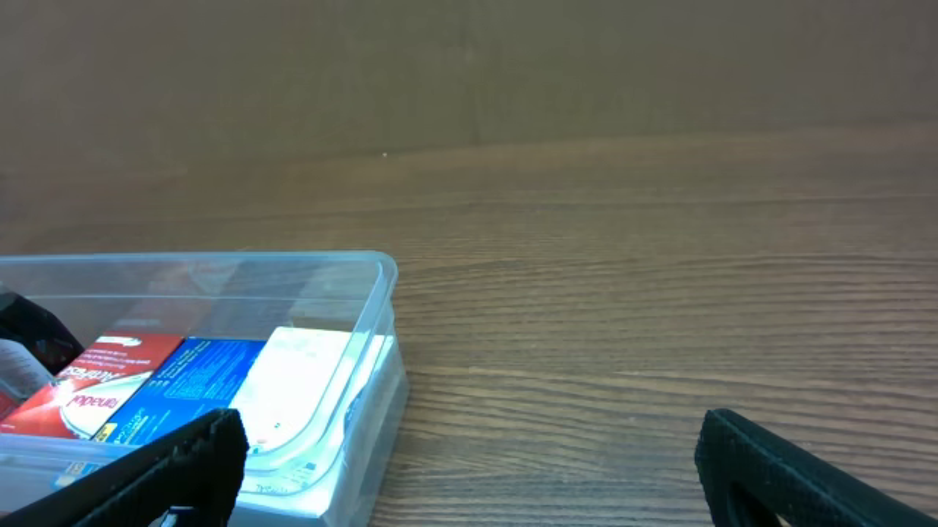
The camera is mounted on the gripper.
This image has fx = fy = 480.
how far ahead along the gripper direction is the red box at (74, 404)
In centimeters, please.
15.9 cm
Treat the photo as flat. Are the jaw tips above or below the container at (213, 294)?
below
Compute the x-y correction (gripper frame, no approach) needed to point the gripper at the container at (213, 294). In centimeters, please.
16.6 cm to the left, 7.8 cm down
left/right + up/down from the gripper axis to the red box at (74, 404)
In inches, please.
9.8 in to the left, 5.3 in down
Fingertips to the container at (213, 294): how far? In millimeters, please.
272 mm
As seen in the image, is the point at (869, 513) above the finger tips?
no
